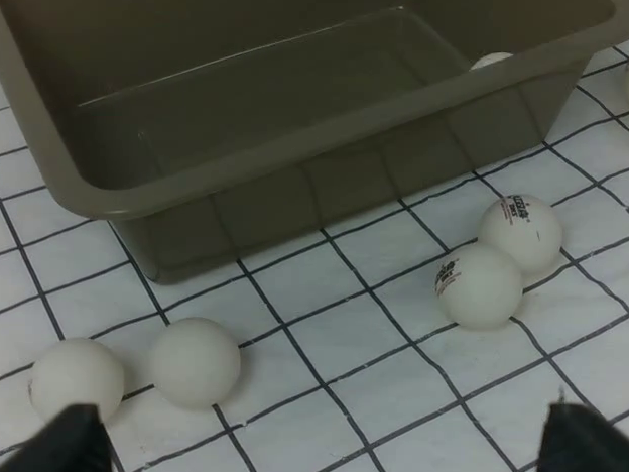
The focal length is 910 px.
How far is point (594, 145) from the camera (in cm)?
51.2
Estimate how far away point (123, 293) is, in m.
0.45
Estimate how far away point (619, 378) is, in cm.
40.5
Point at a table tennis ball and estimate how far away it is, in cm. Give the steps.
Pixel: (481, 277)
Endpoints: (441, 266), (515, 308)
Size in the image = √((515 - 441)² + (308 - 266)²) = 85 px
True size ≈ 3.8 cm
Distance from the camera = focal length × true size / size in the image = 910 × 3.8 / 85 = 40.7 cm
